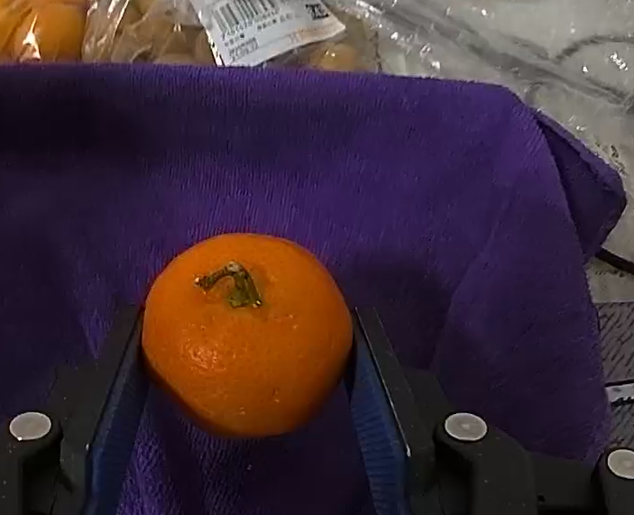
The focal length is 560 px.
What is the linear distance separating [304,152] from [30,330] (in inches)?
3.92

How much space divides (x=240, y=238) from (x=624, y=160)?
0.171m

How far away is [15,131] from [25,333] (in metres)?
0.073

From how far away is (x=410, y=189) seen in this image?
0.165 m

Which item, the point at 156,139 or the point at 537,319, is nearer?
the point at 537,319

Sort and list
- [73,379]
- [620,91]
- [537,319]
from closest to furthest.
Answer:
[73,379]
[537,319]
[620,91]

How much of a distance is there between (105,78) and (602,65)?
0.207 m

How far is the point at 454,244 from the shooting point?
0.159 meters

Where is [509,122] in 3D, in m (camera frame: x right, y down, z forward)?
(0.059, -0.039, 0.156)

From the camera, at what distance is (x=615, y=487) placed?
0.067m

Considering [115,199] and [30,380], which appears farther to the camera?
[115,199]

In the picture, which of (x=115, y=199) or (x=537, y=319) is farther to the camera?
(x=115, y=199)

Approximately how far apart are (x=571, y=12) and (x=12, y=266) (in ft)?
0.822

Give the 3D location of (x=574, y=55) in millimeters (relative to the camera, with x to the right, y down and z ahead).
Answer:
(118, -85, 216)

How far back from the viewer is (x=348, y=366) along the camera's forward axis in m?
0.109

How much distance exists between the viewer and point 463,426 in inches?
3.20

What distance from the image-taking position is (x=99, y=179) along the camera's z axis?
0.174 meters

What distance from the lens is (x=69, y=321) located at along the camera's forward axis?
0.491 feet

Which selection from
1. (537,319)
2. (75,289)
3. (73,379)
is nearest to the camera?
(73,379)

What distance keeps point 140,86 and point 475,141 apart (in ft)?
0.344

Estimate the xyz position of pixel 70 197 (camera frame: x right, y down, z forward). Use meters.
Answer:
(-0.082, -0.019, 0.171)

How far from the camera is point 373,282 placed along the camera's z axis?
0.534 feet

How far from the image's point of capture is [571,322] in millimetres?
126
